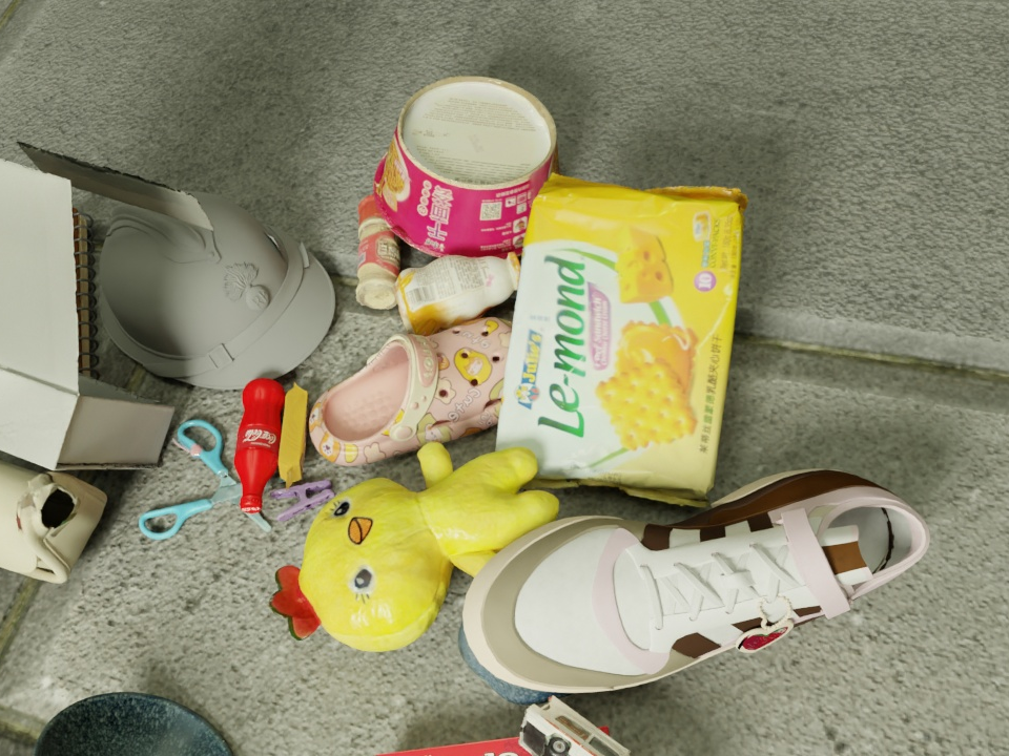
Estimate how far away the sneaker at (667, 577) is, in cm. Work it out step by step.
Opposite edges: (458, 633), (929, 533)
Physical size across the line of sight ≈ 29.4 cm
Apparent size = sqrt((929 - 458)^2 + (633 - 533)^2) = 481 px
Focal length ≈ 960 px
Depth = focal length * physical size / apparent size = 960 * 29.4 / 481 = 58.7 cm
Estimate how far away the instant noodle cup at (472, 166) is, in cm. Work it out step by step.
Opposite edges: (504, 81), (428, 255)
Physical size across the line of sight ≈ 16.8 cm
Apparent size = sqrt((504 - 428)^2 + (255 - 81)^2) = 190 px
Depth = focal length * physical size / apparent size = 960 * 16.8 / 190 = 84.9 cm
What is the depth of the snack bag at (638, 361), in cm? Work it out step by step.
Opposite edges: (673, 186), (631, 496)
Physical size across the line of sight ≈ 23.3 cm
Apparent size = sqrt((673 - 631)^2 + (496 - 186)^2) = 313 px
Depth = focal length * physical size / apparent size = 960 * 23.3 / 313 = 71.5 cm
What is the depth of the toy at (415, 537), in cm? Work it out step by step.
Opposite edges: (296, 639), (515, 448)
Physical size across the line of sight ≈ 20.5 cm
Apparent size = sqrt((515 - 296)^2 + (639 - 448)^2) = 291 px
Depth = focal length * physical size / apparent size = 960 * 20.5 / 291 = 67.6 cm
